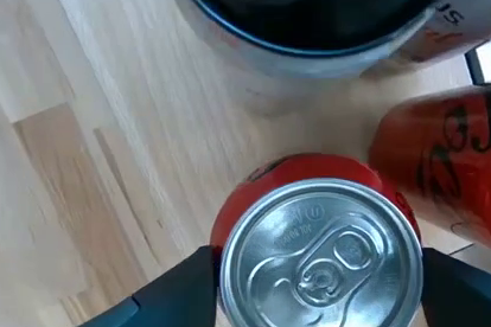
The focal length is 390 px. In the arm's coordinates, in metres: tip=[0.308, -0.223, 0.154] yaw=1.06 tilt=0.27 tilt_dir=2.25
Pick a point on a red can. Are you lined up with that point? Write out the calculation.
Red can: pixel (318, 274)
Going straight down, the gripper lands at: (327, 263)
Offset right in the image ≈ -0.004 m
Offset up in the image ≈ 0.000 m
Image right, in the arm's axes = (cos(yaw), sin(yaw)) = (cos(1.06), sin(1.06)) = (0.489, 0.872)
Image up, in the arm's axes = (-sin(yaw), cos(yaw)) = (-0.872, 0.489)
Move = offset right × image right + offset up × image up = -0.004 × (0.489, 0.872) + 0.000 × (-0.872, 0.489) = (-0.002, -0.003) m
New position = tip + move = (0.308, -0.223) + (-0.002, -0.003) = (0.306, -0.226) m
Length of the move = √((-0.002)² + (-0.003)²) = 0.004 m
Lined up (within 0.02 m)? 0.004 < 0.02, so yes
